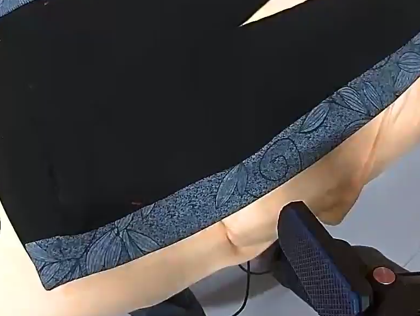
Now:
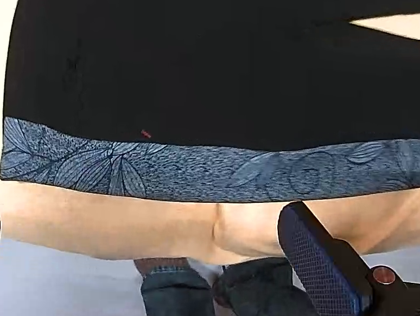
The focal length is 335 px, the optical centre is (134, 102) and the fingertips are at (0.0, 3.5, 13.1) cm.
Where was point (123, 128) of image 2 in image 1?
[115, 207]
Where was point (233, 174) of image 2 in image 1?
[216, 196]
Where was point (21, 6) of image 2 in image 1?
out of view
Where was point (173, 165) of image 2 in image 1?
[167, 214]
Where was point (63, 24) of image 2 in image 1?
[27, 150]
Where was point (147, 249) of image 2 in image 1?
[187, 280]
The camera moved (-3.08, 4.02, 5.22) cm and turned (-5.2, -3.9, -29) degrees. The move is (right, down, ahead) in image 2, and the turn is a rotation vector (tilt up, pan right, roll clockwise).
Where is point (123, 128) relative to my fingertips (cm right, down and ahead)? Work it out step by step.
Match in image 1: (115, 207)
Lens distortion: too large to triangulate
Depth by eye ≈ 29.6 cm
Right of the camera = (x - centre x) · depth / focal length = (123 - 134) · 29.6 / 335 = -1.0 cm
Down from the camera = (y - centre y) · depth / focal length = (128 - 102) · 29.6 / 335 = 2.3 cm
From the fingertips = (right, down, depth) - fingertips = (-1.0, 2.3, 29.6) - (0.0, 3.5, 13.1) = (-1.0, -1.2, 16.5) cm
Between the fingers? no
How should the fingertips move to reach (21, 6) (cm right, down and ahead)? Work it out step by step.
Match in image 1: out of view, so can't triangulate
Depth by eye ≈ 32.4 cm
Right of the camera ≈ -11.7 cm
Down from the camera ≈ -10.0 cm
From the fingertips = (right, down, depth) - fingertips = (-11.7, -10.0, 32.4) - (0.0, 3.5, 13.1) = (-11.7, -13.5, 19.3) cm
Between the fingers? no
